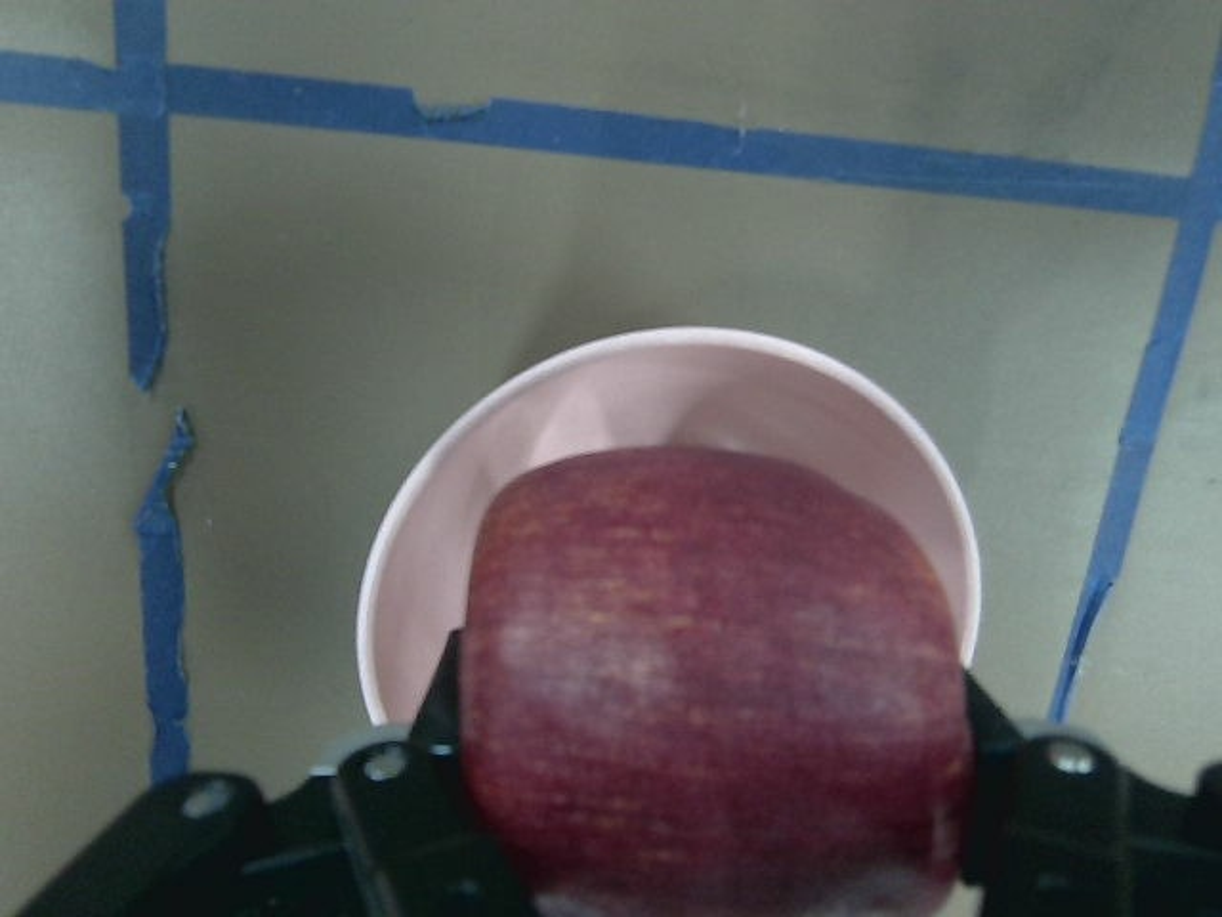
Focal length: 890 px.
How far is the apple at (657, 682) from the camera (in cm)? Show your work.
Real size ≈ 6.5 cm
Opposite edges: (461, 682), (961, 682)
Size in pixels = 961 − 461 = 500 px
Depth = focal length × real size / size in pixels = 890 × 6.5 / 500 = 11.6 cm
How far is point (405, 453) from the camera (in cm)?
21.2
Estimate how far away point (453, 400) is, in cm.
21.0
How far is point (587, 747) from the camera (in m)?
0.105
